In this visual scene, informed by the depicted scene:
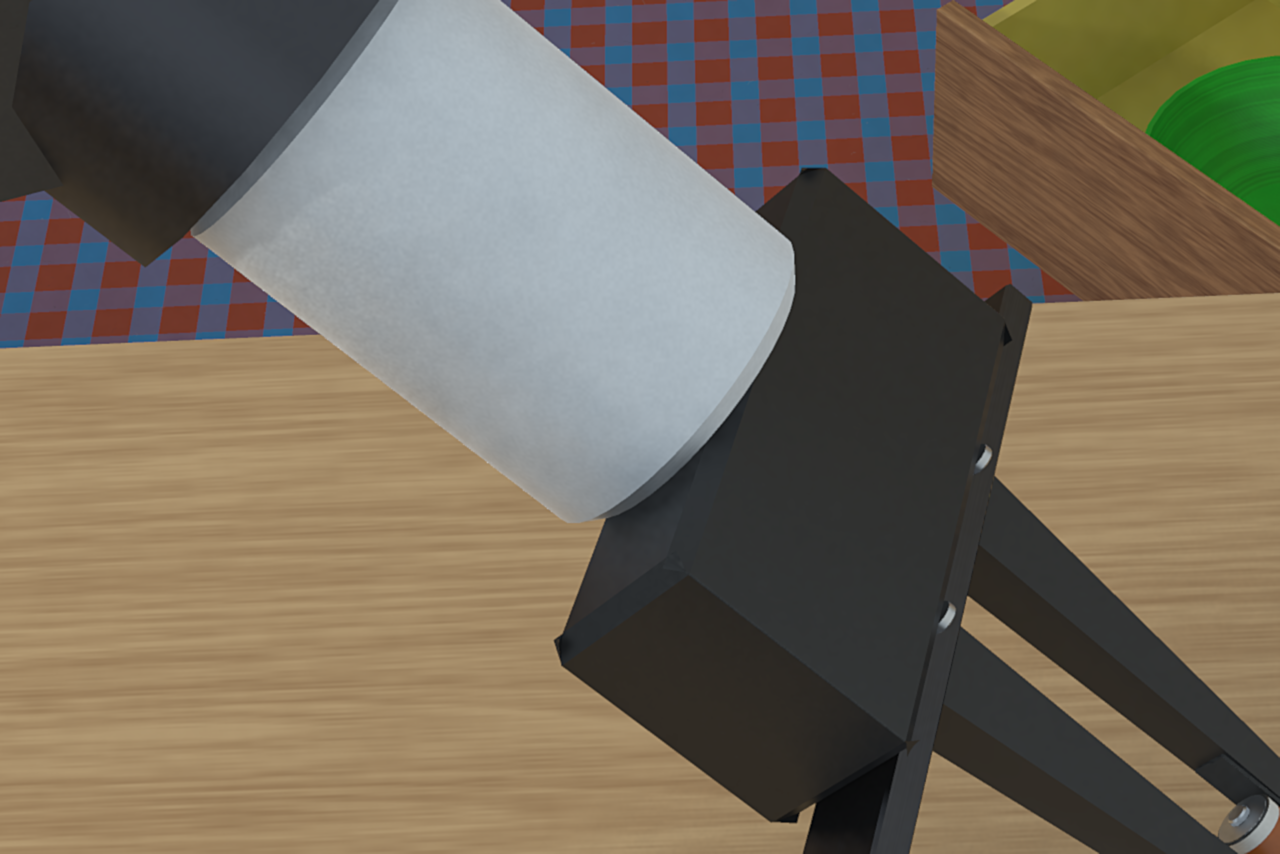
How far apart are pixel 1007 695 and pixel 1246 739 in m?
0.055

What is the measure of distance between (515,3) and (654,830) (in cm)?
140.1

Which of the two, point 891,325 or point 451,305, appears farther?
point 891,325

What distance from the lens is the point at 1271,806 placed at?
0.418 m

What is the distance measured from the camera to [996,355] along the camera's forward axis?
416 millimetres

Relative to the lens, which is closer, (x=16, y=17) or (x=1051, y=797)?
(x=16, y=17)

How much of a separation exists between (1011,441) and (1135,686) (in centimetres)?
23.3

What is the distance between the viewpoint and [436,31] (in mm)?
351

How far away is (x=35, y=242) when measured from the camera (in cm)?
179.0

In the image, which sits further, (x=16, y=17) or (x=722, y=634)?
(x=722, y=634)

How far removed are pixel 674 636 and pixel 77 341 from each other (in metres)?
1.421

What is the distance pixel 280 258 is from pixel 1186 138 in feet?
3.980

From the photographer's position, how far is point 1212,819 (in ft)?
1.879

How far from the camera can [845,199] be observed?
41.1 centimetres

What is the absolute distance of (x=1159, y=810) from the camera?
1.320 feet

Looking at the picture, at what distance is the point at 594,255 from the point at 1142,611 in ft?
0.945

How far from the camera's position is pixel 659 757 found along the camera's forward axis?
1.942 ft

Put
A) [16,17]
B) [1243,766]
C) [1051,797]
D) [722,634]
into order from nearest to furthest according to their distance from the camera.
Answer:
1. [16,17]
2. [722,634]
3. [1051,797]
4. [1243,766]

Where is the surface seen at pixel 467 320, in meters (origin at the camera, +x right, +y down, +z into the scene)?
(-0.023, -0.014, 0.356)

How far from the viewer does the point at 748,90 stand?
1847 mm

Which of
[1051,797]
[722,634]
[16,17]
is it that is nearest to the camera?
[16,17]

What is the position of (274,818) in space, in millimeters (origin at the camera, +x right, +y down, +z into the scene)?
(-79, 85, 587)

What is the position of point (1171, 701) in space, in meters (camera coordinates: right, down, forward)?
(0.082, 0.042, 0.418)
